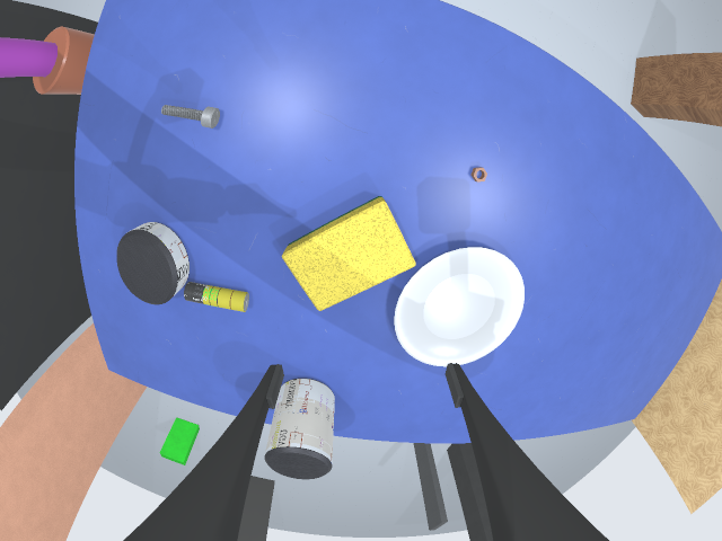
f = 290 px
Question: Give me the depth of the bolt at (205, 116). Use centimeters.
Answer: 20 centimeters

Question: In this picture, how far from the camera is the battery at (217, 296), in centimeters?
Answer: 27 centimeters

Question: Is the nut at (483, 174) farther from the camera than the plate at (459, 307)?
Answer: No

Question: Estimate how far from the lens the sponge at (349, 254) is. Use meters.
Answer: 0.25 meters

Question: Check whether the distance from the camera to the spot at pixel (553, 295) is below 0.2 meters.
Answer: No

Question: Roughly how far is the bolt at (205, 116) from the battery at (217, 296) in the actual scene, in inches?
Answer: 7 inches

